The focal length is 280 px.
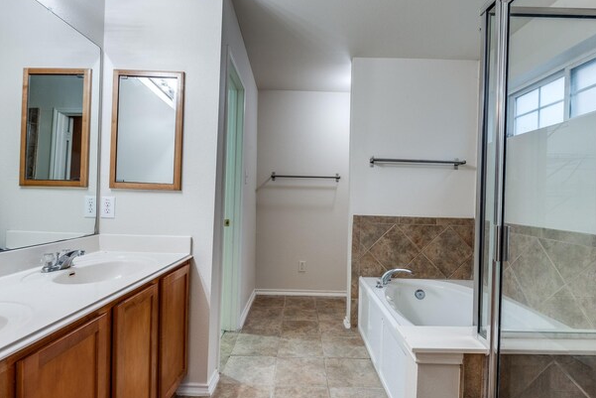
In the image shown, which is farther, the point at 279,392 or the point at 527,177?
the point at 279,392

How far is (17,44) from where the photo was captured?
119 cm

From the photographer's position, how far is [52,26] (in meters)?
1.37

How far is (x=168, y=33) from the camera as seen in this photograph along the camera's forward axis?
1.69m

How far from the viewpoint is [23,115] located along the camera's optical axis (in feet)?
3.92

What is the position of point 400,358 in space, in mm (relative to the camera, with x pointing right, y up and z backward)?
(537, -839, -1466)

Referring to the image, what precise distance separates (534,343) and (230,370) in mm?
1746

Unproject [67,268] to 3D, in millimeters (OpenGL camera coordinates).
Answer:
(-1038, -314, -1282)

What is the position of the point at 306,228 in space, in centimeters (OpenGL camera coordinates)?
(11, -36, -342)

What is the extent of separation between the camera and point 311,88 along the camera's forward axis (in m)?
3.35

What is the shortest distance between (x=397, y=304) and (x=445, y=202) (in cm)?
104

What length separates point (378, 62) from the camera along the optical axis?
2.64 m

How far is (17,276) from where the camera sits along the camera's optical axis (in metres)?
1.14

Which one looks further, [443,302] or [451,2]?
[443,302]

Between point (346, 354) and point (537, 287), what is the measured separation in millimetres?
1344

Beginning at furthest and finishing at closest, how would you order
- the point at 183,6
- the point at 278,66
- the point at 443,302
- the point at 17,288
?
1. the point at 278,66
2. the point at 443,302
3. the point at 183,6
4. the point at 17,288

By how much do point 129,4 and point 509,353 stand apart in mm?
2718

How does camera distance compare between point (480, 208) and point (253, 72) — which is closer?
point (480, 208)

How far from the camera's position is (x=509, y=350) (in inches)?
49.3

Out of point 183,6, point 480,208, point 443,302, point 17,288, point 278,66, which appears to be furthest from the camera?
point 278,66

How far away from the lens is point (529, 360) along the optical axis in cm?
127

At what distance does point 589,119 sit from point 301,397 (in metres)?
2.12

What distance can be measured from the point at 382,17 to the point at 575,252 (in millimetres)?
1894
